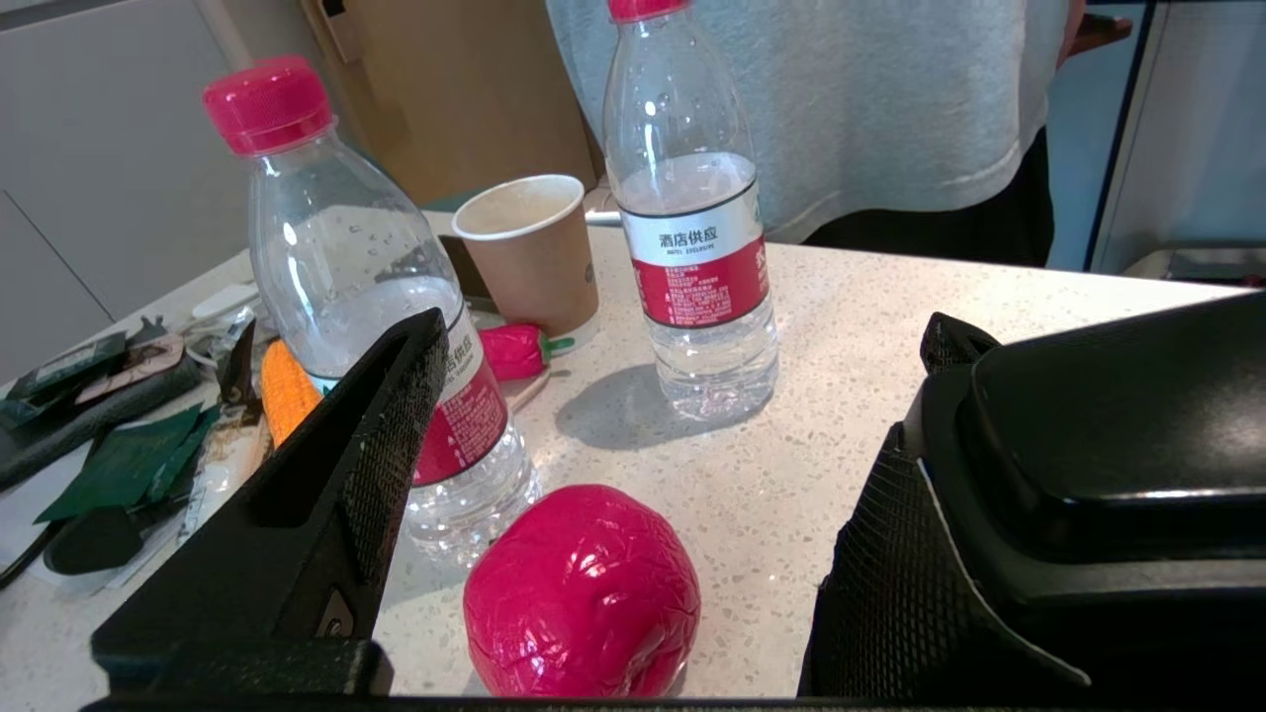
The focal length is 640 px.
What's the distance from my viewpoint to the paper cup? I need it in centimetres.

35.9 centimetres

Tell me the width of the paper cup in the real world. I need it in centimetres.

6.7 centimetres

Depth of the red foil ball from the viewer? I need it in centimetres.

19.4 centimetres

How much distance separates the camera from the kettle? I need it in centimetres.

7.0 centimetres

